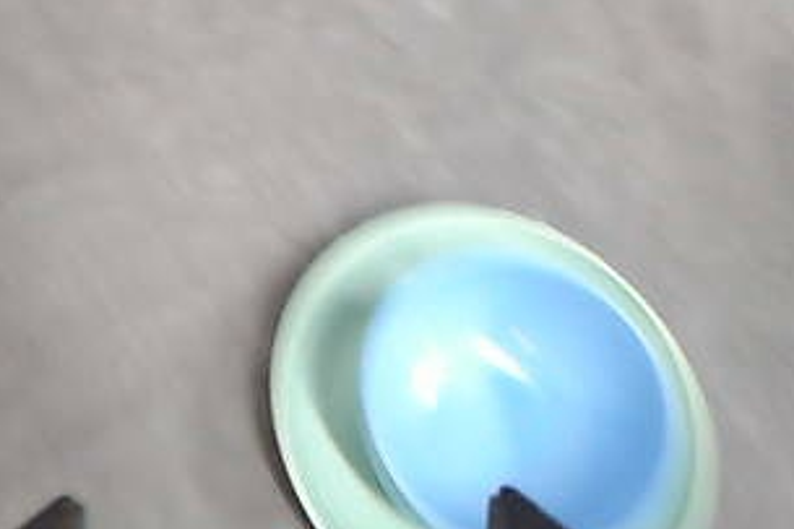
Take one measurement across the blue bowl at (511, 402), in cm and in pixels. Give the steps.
True size ≈ 13.4 cm
Edge pixels: (362, 392), (679, 414)
Size in pixels = √((679 − 362)² + (414 − 392)²) = 318 px
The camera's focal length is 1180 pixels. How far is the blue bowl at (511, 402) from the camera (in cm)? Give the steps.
Distance = focal length × true size ÷ size in pixels = 1180 × 13.4 ÷ 318 = 49.7 cm
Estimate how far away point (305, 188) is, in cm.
57.0
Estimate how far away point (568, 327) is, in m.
0.528
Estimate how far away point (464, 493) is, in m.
0.511
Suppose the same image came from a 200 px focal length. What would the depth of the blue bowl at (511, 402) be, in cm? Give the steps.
Distance = focal length × true size ÷ size in pixels = 200 × 13.4 ÷ 318 = 8.4 cm
